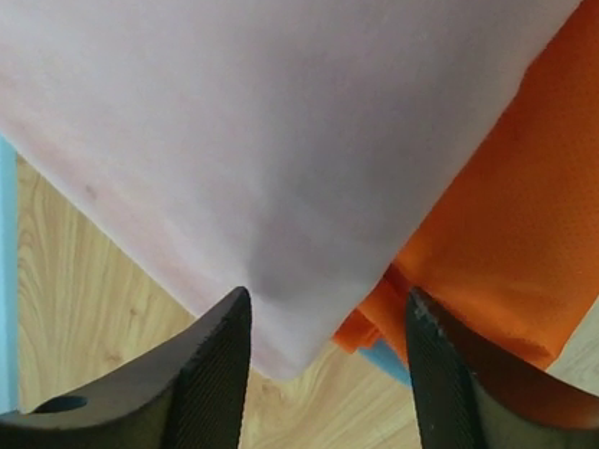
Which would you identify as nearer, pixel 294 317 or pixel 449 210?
pixel 449 210

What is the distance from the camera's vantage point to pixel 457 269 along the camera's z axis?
5.39 inches

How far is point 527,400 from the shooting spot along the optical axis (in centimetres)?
7.7

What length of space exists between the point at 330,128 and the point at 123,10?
69 mm

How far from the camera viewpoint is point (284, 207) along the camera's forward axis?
15.1 centimetres

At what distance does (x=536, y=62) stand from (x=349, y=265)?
0.068 meters

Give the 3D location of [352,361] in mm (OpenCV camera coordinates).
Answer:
(22, 57, 229)

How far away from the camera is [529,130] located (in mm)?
115

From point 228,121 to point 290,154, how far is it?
2.0cm

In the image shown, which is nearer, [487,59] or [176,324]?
[487,59]

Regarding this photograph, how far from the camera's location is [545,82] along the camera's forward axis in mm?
109

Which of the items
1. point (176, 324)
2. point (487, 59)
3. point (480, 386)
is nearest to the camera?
point (480, 386)

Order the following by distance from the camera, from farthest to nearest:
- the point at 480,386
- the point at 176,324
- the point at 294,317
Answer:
1. the point at 176,324
2. the point at 294,317
3. the point at 480,386

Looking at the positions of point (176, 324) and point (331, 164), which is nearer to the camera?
point (331, 164)

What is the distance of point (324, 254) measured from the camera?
151mm

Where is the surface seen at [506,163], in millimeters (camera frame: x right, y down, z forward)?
(46, -14, 121)

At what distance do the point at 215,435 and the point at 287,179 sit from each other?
67mm

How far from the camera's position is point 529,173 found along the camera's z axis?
0.119m

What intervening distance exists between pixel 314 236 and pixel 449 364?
61 mm

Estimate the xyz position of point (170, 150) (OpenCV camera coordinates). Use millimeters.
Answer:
(-38, -22, 168)

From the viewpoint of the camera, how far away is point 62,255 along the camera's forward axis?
32.7cm

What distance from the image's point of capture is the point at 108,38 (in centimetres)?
16.4
